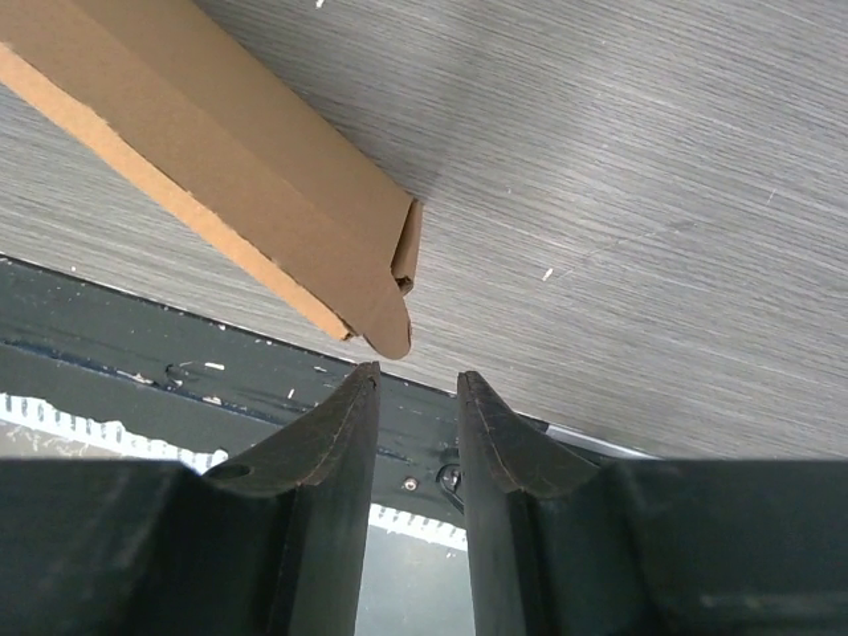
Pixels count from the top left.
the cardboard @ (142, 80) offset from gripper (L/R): 8.9 cm to the left
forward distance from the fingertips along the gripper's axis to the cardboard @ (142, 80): 8.2 cm
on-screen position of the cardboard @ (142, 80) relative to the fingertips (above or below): above
